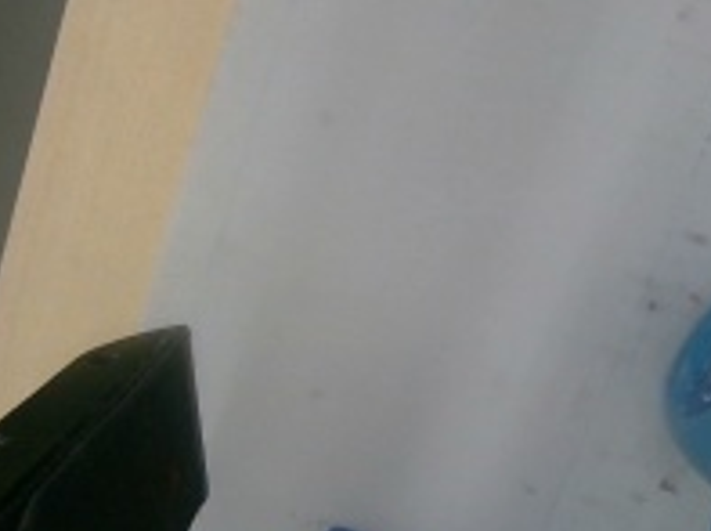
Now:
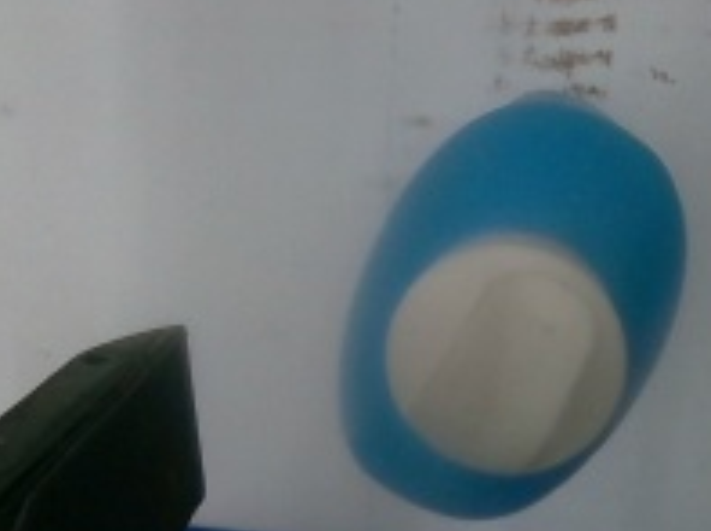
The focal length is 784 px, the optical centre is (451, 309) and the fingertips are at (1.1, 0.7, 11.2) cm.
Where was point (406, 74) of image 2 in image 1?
[698, 195]
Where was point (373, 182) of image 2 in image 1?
[638, 278]
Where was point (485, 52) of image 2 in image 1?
out of view
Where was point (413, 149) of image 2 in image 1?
[683, 261]
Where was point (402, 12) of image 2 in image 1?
out of view
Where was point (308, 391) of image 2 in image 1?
[512, 442]
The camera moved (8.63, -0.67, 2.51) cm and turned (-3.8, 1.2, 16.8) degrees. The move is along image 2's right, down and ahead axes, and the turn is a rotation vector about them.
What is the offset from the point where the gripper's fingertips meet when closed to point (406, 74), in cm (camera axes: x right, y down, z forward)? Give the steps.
In image 1: (698, 195)
Lens distortion: small
Without the rotation = (698, 195) rotated by (3.8, -1.2, -16.8) degrees = (632, 78)
Shift in x = 632 - 406 = 226 px
Pixels from centre = 632 - 451 = 181 px
Depth = (focal length × move right - pixels from centre × move ahead) / shift = (784 × 8.63 - 181 × 2.51) / 226 = (6765.92 - 454.31) / 226 = 6311.61 / 226 = 27.9 cm
Right of the camera = (x - centre x) × depth / focal length = (406 - 451) × 27.9 / 784 = -1.6 cm
Down from the camera = (y - centre y) × depth / focal length = (74 - 309) × 27.9 / 784 = -8.4 cm
Offset = (right, down, depth) - fingertips = (-1.6, -8.4, 27.9) - (1.1, 0.7, 11.2) = (-2.7, -9.1, 16.7) cm
Is that point where the fingertips would close? no
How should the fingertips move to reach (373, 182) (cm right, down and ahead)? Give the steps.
In image 1: (638, 278)
Lens distortion: small
Without the rotation = (638, 278) rotated by (3.8, -1.2, -16.8) degrees = (598, 176)
Shift in x = 598 - 373 = 225 px
Pixels from centre = 598 - 451 = 147 px
Depth = (focal length × move right - pixels from centre × move ahead) / shift = (784 × 8.63 - 147 × 2.51) / 225 = (6765.92 - 368.97) / 225 = 6396.95 / 225 = 28.4 cm
Right of the camera = (x - centre x) × depth / focal length = (373 - 451) × 28.4 / 784 = -2.8 cm
Down from the camera = (y - centre y) × depth / focal length = (182 - 309) × 28.4 / 784 = -4.6 cm
Offset = (right, down, depth) - fingertips = (-2.8, -4.6, 28.4) - (1.1, 0.7, 11.2) = (-3.9, -5.3, 17.2) cm
Is that point where the fingertips would close? no
